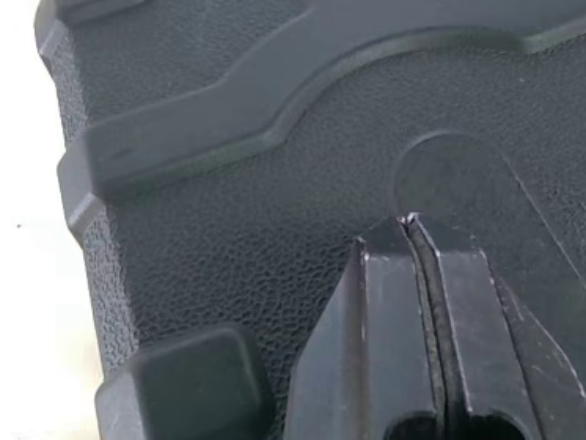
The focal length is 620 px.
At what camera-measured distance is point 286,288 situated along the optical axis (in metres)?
0.106

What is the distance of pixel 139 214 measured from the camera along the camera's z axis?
0.382 ft

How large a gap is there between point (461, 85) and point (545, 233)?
35 millimetres

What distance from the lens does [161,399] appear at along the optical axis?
0.309 feet

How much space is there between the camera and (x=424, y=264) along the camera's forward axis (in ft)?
0.263

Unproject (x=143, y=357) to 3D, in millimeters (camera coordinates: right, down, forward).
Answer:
(-22, 21, 98)

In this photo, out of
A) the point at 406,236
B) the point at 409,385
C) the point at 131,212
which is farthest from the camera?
the point at 131,212

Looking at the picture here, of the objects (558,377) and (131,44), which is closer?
(558,377)

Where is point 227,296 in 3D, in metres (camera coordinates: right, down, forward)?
(-0.011, 0.013, 0.106)

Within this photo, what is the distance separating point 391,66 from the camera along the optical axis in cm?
12.5

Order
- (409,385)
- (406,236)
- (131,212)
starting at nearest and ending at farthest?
(409,385) < (406,236) < (131,212)

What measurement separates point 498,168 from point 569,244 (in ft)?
0.062

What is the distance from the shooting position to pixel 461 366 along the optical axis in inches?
2.45

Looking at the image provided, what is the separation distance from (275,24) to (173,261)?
58 mm

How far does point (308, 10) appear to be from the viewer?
0.135 m

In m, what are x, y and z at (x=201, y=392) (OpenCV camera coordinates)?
(-0.013, 0.025, 0.093)

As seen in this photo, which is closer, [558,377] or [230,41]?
[558,377]

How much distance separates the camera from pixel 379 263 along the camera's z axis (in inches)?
3.07

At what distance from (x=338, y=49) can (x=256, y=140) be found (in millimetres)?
27

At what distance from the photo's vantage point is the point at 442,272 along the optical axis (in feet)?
0.248

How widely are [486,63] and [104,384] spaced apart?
0.093 m

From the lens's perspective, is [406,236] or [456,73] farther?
[456,73]
